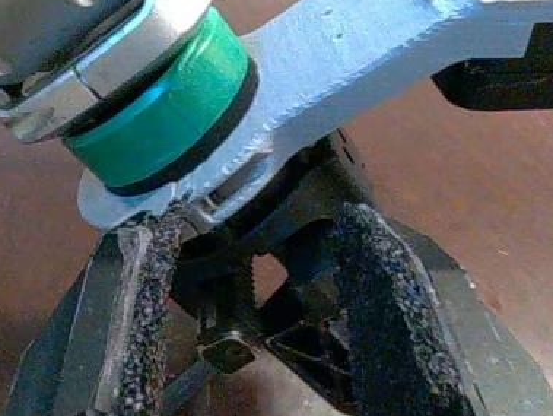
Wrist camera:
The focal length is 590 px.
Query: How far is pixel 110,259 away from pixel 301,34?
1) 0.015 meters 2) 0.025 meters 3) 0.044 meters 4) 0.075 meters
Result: 4) 0.075 meters
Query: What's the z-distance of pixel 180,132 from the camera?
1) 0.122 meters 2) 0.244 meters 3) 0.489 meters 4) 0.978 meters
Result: 1) 0.122 meters
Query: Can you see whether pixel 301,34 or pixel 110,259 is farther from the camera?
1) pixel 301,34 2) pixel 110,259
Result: 1) pixel 301,34
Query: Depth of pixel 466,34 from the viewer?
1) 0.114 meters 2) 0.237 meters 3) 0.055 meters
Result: 1) 0.114 meters
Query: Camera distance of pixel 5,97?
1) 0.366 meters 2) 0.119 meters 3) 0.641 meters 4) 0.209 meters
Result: 2) 0.119 meters
